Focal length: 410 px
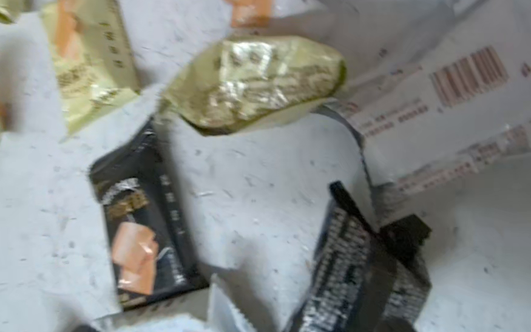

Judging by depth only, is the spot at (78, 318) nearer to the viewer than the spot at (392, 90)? Nope.
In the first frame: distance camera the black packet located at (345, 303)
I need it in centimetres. 14.3 cm.
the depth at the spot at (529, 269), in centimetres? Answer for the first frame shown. 15.3 cm from the camera.
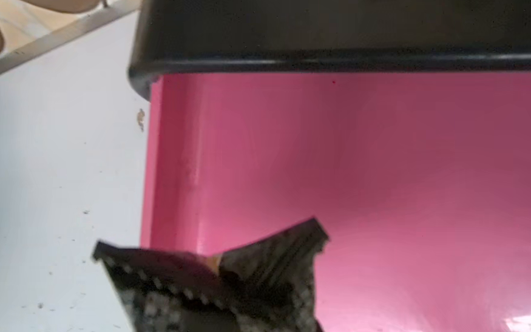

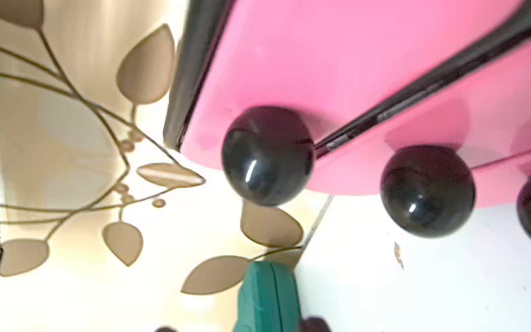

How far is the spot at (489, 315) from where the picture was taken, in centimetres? 23.7 cm or so.
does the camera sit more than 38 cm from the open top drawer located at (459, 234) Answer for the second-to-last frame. Nope.
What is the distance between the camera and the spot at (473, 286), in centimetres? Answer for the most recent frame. Roughly 25.0 cm from the viewpoint.
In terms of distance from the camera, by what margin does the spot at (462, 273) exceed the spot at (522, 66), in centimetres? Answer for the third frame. Around 16.6 cm deeper.
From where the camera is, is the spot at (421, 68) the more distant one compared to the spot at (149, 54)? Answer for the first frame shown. Nope.
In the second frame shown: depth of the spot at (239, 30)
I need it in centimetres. 13.9 cm.
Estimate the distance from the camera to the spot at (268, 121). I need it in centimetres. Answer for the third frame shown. Close to 11.7 cm.
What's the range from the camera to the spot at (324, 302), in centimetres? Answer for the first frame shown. Somewhere near 14.3 cm.
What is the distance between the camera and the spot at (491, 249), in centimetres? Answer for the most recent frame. Maybe 24.0 cm.
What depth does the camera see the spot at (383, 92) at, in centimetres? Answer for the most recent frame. Looks like 10.8 cm.
